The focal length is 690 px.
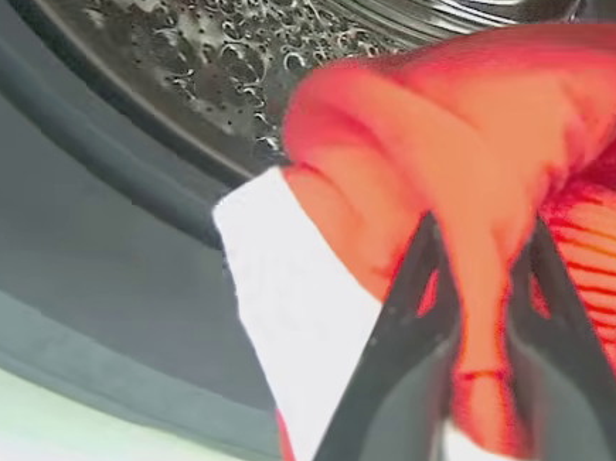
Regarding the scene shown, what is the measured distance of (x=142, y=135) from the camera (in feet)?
0.774

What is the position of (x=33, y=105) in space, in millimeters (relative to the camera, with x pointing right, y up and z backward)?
(-71, 34, -206)

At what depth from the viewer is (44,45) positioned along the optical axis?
0.711 feet

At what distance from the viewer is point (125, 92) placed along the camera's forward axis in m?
0.240

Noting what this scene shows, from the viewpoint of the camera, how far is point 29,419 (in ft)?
0.794

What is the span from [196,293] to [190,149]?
5.7 cm

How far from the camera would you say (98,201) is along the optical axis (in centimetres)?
21.3

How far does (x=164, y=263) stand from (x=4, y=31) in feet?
0.247

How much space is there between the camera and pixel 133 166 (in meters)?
0.228

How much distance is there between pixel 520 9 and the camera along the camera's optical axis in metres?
0.442

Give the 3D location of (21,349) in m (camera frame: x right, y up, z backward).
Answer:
(-0.068, -0.029, -0.197)

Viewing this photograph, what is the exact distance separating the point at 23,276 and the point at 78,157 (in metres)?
0.040

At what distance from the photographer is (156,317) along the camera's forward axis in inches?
8.09

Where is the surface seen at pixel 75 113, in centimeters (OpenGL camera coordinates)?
(-6.4, 3.4, -21.8)

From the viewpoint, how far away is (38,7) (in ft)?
0.724
